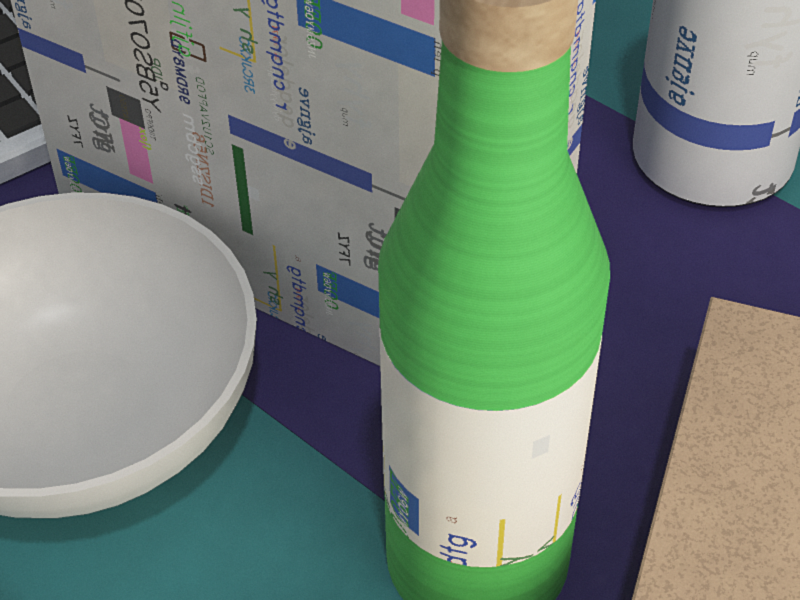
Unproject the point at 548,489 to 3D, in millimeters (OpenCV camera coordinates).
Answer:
(42, 53, 416)

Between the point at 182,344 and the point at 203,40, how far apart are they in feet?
0.392

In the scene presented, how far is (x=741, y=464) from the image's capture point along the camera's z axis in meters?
0.452

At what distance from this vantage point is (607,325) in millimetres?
552

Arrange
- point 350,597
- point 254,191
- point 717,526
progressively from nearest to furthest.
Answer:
point 717,526 → point 350,597 → point 254,191

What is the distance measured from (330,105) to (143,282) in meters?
0.126

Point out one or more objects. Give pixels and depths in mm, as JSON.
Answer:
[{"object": "bottle", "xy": [491, 318], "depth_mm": 359}]

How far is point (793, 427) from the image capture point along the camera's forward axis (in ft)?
1.512

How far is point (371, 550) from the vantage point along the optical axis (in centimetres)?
48.9

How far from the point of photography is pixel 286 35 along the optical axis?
447 millimetres

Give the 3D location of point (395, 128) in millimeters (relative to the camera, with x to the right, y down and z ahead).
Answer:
(-1, -52, 448)

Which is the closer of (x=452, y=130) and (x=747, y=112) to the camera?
(x=452, y=130)

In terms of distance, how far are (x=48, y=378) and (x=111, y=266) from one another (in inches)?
1.87

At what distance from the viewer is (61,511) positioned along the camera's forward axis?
1.509ft

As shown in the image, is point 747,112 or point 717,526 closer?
point 717,526

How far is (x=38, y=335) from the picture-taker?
0.544m

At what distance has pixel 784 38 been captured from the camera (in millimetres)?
527

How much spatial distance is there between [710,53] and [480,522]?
211mm
